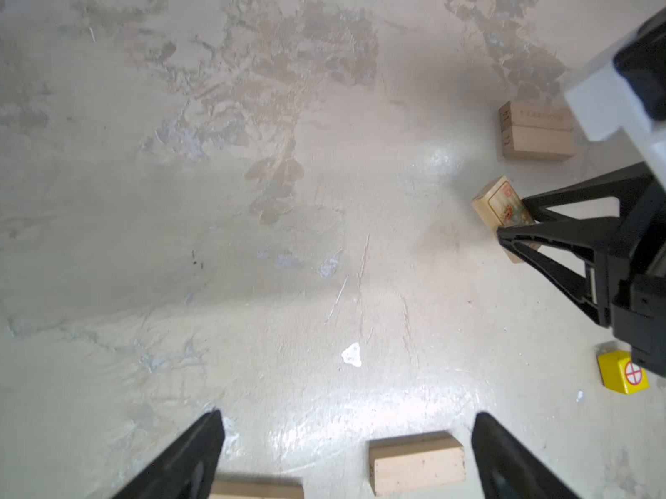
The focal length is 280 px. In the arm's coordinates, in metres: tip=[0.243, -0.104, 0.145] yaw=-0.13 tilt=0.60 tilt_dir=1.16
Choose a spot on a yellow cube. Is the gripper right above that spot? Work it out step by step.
Yellow cube: at (626, 380)
Where the gripper would land: (313, 327)
Offset right in the picture ≈ 0.284 m
Offset up in the picture ≈ -0.050 m
Picture right, in the arm's axes = (cos(yaw), sin(yaw)) = (cos(-0.13), sin(-0.13)) = (0.992, -0.130)
Picture up, in the arm's axes = (-sin(yaw), cos(yaw)) = (0.130, 0.992)
Move = offset right * picture right + offset up * picture up = 0.284 * (0.992, -0.130) + (-0.050) * (0.130, 0.992) = (0.275, -0.087) m
Goal = tip + move = (0.243, -0.104) + (0.275, -0.087) = (0.518, -0.191) m
Length of the move = sqrt(0.275^2 + (-0.087)^2) = 0.288 m
Lined up (within 0.02 m)? 0.288 >= 0.02, so no
